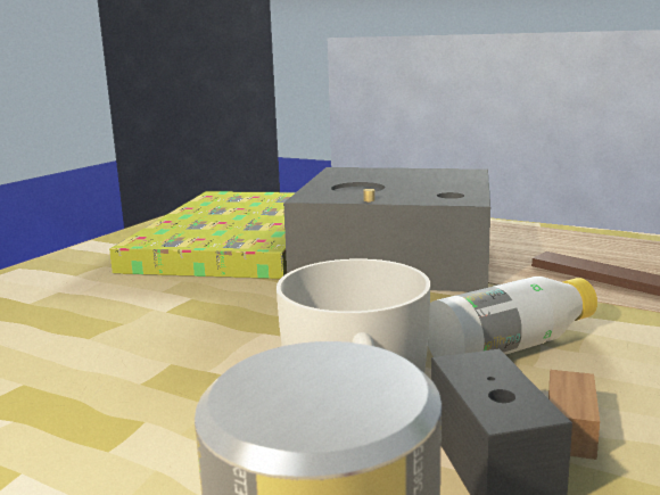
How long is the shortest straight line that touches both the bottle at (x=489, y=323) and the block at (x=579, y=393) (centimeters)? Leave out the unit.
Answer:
5
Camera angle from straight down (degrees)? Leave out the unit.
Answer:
73
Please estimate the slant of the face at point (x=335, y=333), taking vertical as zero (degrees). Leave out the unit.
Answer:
1
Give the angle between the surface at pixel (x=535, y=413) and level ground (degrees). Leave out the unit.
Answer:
0
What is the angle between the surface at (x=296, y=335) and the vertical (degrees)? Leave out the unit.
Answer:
2
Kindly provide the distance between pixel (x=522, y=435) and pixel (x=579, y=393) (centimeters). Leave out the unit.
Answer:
9
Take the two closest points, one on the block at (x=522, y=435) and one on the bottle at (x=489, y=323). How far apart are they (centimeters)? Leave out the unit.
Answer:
4
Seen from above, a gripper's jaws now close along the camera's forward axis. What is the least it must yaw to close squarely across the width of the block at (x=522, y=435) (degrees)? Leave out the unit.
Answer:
80
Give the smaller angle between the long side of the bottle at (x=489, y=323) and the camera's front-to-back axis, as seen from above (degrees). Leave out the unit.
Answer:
64
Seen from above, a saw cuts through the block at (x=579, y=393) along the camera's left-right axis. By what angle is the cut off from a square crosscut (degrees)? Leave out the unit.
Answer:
19
